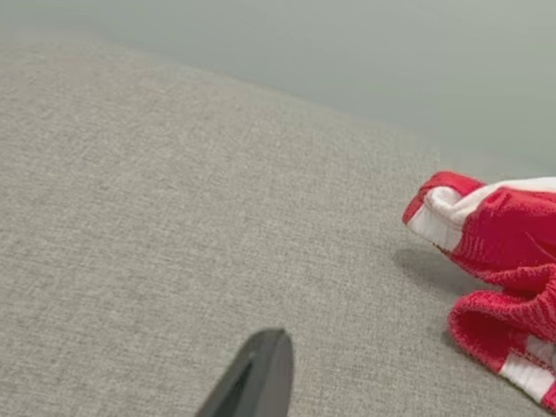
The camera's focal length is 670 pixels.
How far is pixel column 387, row 363 from me, looking through this camera, in centimetres? Round it.

Roughly 24cm.

What's the range from the camera to pixel column 94, row 23, in centimetres? Round it.

72cm, roughly.

How far apart are pixel column 307, row 27 and pixel column 94, row 23 in real space, point to point, in centimetres? Round it.

Around 21cm.

